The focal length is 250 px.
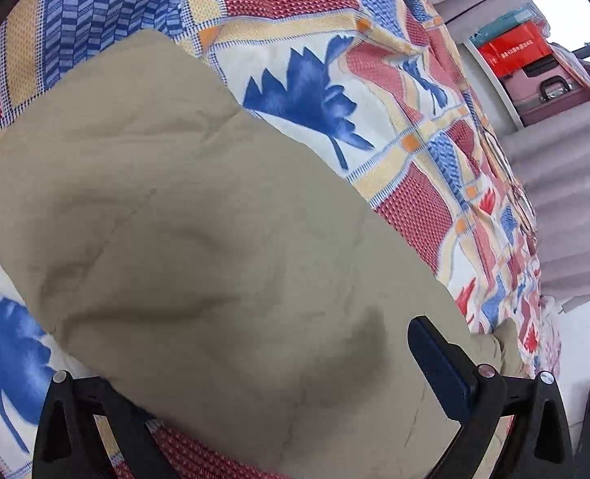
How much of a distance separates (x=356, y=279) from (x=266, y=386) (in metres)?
0.07

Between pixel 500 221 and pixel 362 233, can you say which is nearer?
pixel 362 233

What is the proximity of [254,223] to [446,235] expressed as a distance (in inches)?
8.85

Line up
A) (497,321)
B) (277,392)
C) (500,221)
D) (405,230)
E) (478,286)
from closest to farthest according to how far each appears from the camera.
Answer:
(277,392), (405,230), (478,286), (497,321), (500,221)

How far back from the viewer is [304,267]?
0.378ft

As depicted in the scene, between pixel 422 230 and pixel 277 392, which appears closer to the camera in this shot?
pixel 277 392

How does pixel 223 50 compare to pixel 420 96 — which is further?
pixel 420 96

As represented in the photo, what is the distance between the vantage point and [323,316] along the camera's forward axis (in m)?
0.11

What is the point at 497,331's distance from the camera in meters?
0.32

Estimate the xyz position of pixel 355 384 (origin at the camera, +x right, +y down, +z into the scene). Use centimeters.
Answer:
(3.0, 7.3, 10.9)

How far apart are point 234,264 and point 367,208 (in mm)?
91

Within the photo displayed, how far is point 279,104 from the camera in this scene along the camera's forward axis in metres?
0.15

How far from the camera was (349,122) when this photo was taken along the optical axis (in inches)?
7.69

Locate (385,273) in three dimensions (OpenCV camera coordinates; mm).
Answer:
(53, 20, 141)

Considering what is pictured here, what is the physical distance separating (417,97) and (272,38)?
0.23m

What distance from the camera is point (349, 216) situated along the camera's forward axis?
0.14m

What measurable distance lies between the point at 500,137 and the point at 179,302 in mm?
1020

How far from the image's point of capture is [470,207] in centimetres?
29.9

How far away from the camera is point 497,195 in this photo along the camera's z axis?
409mm

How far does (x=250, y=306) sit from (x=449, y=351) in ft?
0.26

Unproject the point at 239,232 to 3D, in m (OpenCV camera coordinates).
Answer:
(-0.023, -0.003, 0.105)

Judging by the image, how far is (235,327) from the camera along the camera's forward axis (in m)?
0.09

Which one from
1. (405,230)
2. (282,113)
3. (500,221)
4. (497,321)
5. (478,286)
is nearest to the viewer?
(282,113)
